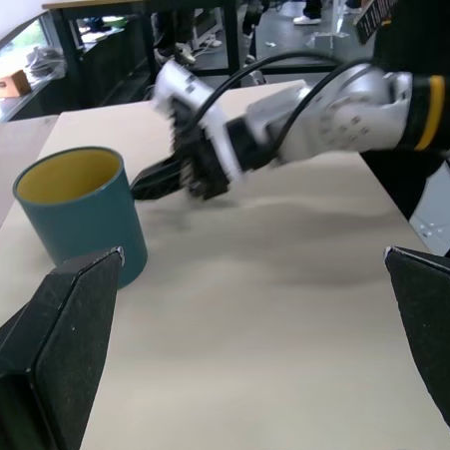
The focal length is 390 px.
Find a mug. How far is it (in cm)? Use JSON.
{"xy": [79, 217], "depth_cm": 28.7}
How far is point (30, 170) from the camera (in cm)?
31.0
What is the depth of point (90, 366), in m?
0.079
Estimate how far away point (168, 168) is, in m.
0.365
